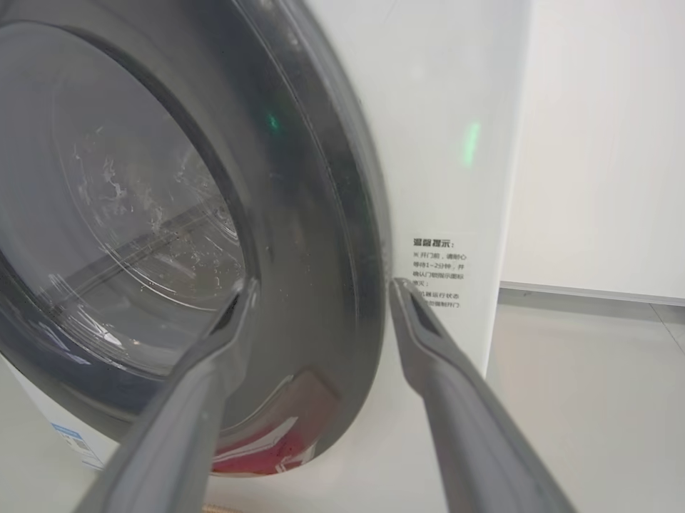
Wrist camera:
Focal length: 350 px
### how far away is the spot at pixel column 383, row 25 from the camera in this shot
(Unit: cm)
15.5 cm

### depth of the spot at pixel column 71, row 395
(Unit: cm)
32.0 cm

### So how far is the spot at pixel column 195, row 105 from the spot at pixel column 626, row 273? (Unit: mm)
861 mm

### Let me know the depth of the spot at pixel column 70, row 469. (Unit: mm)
522 mm

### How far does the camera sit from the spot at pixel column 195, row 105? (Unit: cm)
15.6 cm

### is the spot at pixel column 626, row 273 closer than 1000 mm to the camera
Yes

